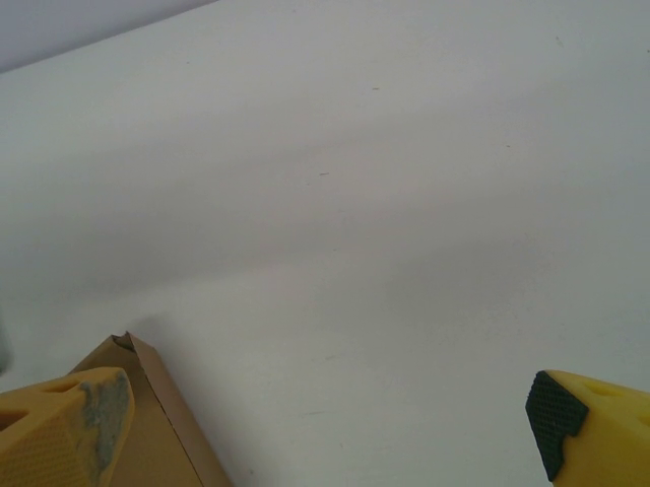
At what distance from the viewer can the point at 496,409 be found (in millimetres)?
226

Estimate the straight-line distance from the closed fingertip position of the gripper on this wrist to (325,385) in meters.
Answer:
0.173

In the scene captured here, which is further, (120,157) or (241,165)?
(120,157)

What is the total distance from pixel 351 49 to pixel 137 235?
0.275 meters

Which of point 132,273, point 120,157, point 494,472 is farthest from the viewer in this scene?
point 120,157

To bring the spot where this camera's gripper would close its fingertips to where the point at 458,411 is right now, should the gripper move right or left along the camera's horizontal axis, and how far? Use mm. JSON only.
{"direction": "right", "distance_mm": 76}

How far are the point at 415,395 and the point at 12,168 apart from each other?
508 millimetres

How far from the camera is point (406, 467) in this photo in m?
0.225

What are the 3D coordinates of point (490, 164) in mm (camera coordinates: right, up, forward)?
(123, 59, 298)

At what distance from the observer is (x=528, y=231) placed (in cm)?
26.7

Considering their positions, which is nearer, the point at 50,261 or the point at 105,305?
the point at 105,305

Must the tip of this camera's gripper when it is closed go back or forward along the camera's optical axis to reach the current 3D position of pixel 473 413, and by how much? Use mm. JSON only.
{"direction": "forward", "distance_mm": 134}

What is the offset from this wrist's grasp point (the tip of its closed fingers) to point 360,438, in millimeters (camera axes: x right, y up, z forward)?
(19, -82, 144)

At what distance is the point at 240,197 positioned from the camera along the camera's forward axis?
34.7cm

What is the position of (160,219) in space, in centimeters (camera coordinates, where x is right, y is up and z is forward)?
(-15.1, 2.1, 36.0)

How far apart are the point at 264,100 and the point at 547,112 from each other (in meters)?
0.254

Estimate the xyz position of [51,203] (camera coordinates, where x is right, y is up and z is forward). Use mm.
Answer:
(-290, 41, 412)

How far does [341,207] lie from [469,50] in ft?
0.627

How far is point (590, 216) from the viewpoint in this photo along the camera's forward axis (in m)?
0.261

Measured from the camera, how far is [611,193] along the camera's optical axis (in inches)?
10.39

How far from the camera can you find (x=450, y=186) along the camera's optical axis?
29.9cm

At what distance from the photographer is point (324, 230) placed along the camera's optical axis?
1.017 ft

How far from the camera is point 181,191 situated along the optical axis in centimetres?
37.0

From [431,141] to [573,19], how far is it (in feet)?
0.559

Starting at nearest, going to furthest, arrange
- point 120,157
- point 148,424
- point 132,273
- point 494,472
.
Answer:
point 494,472, point 148,424, point 132,273, point 120,157

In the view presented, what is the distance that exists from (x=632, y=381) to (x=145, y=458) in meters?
0.297
